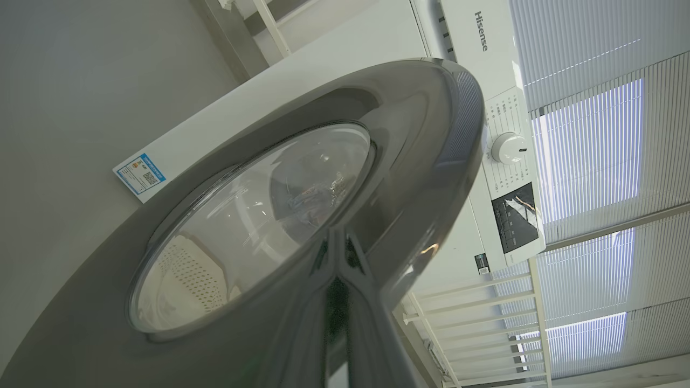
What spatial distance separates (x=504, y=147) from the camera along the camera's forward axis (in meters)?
0.42

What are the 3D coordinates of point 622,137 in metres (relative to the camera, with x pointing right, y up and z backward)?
(1.116, 0.202, -1.003)

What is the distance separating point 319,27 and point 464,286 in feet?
4.66

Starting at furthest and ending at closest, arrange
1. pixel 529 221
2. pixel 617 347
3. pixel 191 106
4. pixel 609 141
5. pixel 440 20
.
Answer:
pixel 617 347 → pixel 609 141 → pixel 191 106 → pixel 529 221 → pixel 440 20

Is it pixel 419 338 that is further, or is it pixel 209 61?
pixel 419 338

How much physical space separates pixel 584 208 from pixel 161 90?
1.70m

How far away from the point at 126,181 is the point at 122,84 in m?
0.28

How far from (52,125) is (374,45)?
0.64m

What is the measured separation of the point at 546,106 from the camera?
3.330 feet

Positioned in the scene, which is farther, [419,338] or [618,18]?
[419,338]

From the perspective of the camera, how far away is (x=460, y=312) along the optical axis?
1496mm

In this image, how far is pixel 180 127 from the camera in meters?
0.48

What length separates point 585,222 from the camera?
1.18 m

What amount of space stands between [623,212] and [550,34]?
85.5 cm

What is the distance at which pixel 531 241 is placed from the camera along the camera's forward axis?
1.731ft

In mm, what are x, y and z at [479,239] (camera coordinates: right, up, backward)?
(273, -105, -529)

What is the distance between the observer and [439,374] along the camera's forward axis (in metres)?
1.65

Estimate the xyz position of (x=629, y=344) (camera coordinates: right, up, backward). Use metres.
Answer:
(1.636, -0.895, -1.395)

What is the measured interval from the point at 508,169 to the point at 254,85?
17.78 inches

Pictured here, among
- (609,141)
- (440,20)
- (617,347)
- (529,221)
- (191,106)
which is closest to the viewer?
(440,20)

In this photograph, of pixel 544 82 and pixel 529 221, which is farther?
pixel 544 82

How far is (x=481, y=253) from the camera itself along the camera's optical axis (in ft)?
1.79

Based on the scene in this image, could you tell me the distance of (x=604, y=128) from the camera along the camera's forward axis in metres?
1.00
